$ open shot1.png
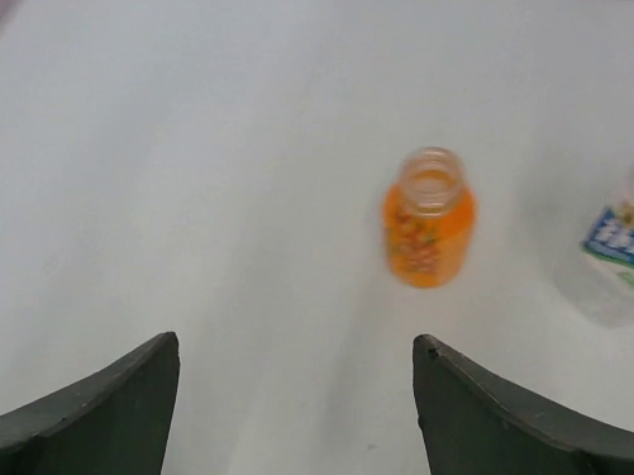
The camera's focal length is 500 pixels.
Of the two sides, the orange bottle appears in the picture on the right.
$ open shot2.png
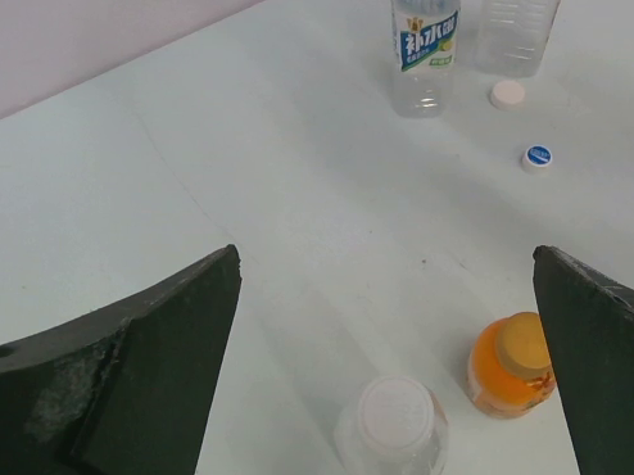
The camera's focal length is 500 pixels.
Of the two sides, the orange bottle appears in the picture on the right.
